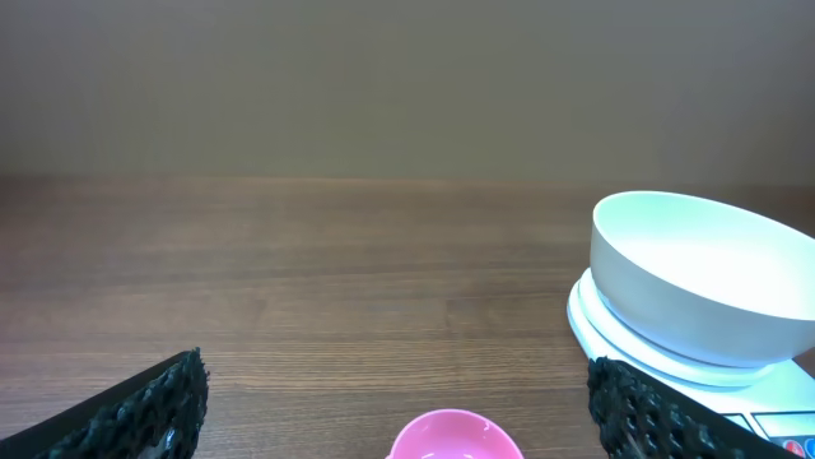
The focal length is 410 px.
Of two statements, 'the white bowl at pixel 703,268 is left of the centre' and 'the white bowl at pixel 703,268 is right of the centre', which is false, the first or the second? the first
Which side border of the image, right or left, has less space between it and the white scale at pixel 762,397? right
